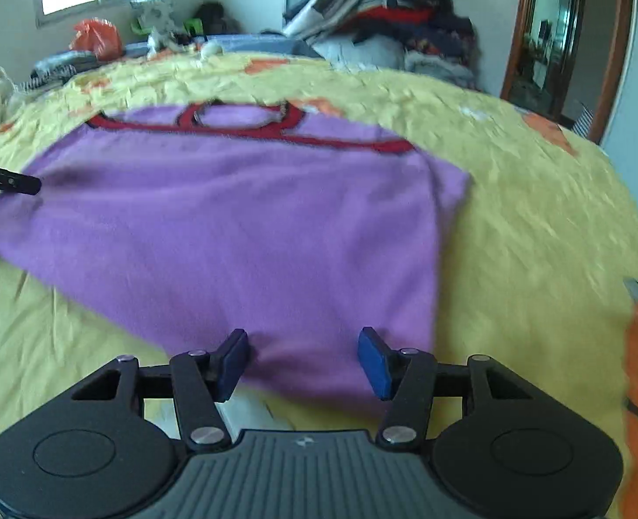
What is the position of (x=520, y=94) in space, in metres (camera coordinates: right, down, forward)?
(2.132, -1.727, 2.629)

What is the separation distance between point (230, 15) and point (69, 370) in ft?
10.496

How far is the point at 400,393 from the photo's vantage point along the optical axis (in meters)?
0.072

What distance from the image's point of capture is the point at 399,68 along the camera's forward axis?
65.49 inches

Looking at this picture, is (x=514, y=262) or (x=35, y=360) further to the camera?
(x=514, y=262)

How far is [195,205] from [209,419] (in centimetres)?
19.8

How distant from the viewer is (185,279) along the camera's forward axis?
0.592 ft

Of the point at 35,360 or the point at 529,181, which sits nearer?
the point at 35,360

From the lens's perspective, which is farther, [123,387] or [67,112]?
[67,112]

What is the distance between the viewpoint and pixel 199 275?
0.601 ft

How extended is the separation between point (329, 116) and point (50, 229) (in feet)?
1.050

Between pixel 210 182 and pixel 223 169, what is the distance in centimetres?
2.2

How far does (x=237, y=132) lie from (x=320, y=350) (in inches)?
10.50

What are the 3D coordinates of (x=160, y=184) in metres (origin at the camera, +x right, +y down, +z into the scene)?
(-0.137, -0.065, 0.255)

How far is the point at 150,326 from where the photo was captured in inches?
6.18

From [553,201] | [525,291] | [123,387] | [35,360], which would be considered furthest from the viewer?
[553,201]

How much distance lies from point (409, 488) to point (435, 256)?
16.6 centimetres

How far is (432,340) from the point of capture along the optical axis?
156 millimetres

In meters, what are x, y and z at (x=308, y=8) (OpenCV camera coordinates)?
(-0.043, -1.382, 1.417)

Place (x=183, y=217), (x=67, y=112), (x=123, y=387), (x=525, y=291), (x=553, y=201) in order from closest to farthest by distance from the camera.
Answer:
(x=123, y=387), (x=525, y=291), (x=183, y=217), (x=553, y=201), (x=67, y=112)

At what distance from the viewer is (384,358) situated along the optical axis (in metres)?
0.098

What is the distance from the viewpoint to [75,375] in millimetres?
131

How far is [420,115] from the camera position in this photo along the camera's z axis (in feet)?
1.317
